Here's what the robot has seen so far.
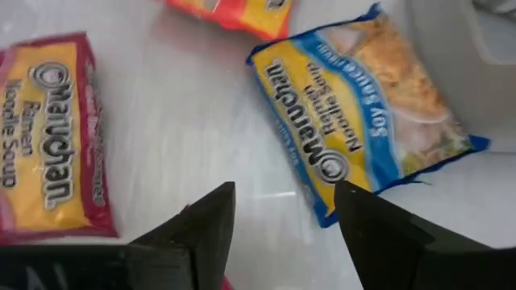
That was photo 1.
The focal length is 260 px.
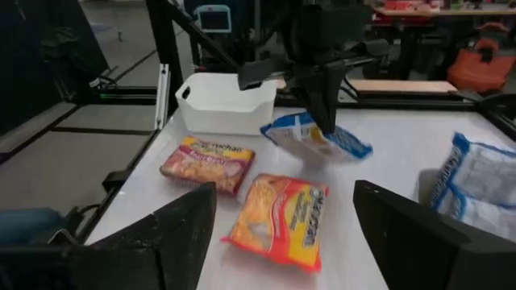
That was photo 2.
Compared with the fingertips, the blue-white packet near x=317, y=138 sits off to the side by 7 cm to the right.
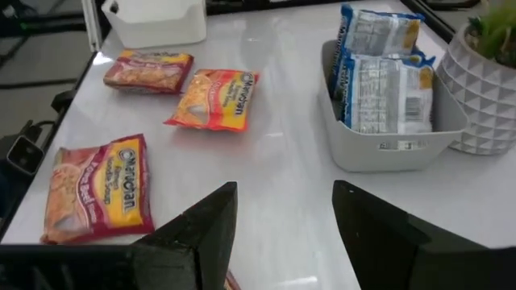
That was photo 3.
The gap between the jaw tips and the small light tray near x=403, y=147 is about 23 cm.
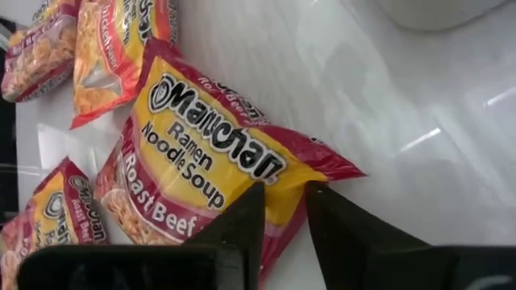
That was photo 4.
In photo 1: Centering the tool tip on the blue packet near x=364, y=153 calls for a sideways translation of 5 cm to the right.
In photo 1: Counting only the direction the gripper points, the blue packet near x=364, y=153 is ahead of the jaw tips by 5 cm.
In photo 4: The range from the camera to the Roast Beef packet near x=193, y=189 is 12 cm.
